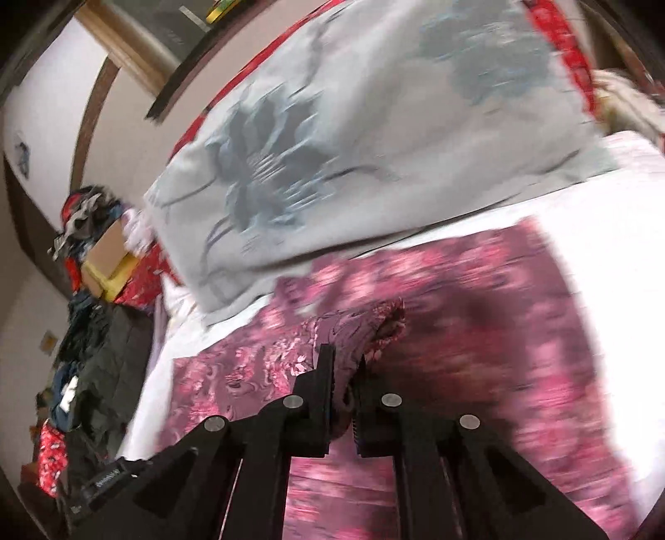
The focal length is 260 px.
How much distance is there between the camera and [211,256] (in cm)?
30.3

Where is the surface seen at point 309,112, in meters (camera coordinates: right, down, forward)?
(-0.024, -0.150, 0.188)

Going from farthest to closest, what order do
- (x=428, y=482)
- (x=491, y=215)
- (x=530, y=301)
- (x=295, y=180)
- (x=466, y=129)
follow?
(x=295, y=180) → (x=491, y=215) → (x=466, y=129) → (x=530, y=301) → (x=428, y=482)

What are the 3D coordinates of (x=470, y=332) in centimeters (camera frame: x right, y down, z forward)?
(8.1, 3.0, 13.7)

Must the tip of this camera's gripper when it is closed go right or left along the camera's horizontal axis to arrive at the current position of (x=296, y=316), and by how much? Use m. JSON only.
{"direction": "left", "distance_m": 0.040}

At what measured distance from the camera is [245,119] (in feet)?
0.693

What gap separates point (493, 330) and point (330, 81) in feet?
0.747

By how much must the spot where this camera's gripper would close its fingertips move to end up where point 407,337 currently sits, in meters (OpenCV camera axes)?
(0.046, 0.000, 0.034)

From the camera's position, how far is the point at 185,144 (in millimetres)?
304

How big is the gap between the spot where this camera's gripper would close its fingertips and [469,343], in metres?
0.077

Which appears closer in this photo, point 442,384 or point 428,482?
point 428,482

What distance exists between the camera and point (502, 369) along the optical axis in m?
0.110

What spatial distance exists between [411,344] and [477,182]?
144mm

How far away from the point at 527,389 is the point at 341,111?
0.233m

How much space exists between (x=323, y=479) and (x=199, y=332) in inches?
15.86

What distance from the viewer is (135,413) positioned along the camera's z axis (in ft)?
1.402

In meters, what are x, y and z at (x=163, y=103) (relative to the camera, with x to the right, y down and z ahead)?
(-0.479, -0.495, 0.448)

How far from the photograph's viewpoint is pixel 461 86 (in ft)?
0.451

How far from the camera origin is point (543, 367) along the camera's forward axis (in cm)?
9.1

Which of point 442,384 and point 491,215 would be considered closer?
point 442,384

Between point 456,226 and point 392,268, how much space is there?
0.073 meters

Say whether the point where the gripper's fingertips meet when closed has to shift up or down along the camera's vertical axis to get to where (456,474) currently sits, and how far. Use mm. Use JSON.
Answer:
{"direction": "down", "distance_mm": 19}

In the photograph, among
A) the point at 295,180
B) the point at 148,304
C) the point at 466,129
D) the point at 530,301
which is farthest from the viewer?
the point at 148,304

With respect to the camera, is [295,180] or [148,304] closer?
[295,180]

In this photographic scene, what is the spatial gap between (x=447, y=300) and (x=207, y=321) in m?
0.393

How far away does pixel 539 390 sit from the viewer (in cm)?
8.6

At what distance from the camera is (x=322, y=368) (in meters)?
0.098
